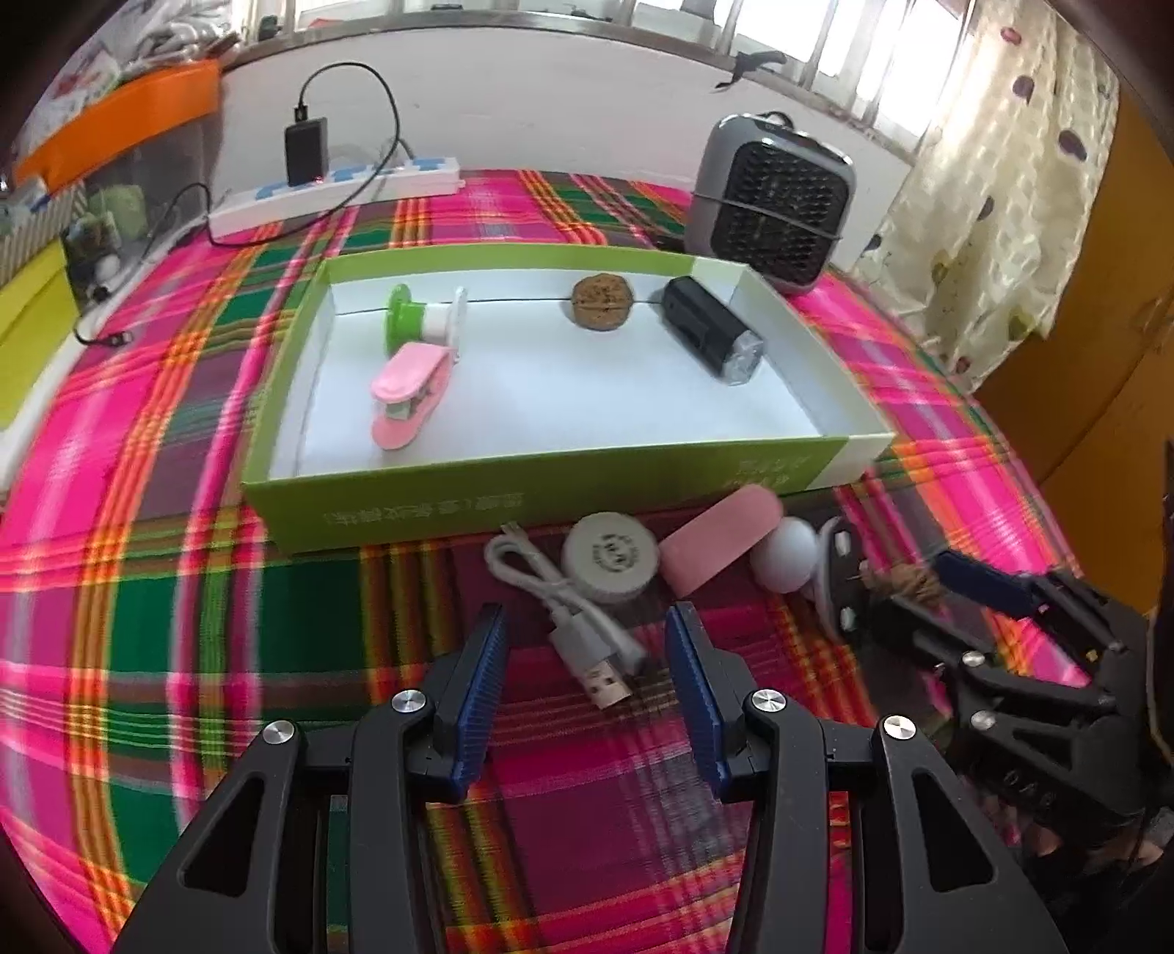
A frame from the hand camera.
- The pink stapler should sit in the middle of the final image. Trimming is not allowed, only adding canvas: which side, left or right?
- left
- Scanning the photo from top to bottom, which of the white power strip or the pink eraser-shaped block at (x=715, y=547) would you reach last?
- the pink eraser-shaped block
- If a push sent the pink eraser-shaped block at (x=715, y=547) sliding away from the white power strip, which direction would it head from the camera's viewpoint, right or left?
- right
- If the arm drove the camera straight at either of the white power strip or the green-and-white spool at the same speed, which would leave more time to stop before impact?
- the white power strip
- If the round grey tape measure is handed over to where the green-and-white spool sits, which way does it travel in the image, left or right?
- left
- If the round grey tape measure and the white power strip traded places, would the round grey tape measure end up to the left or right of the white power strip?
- left
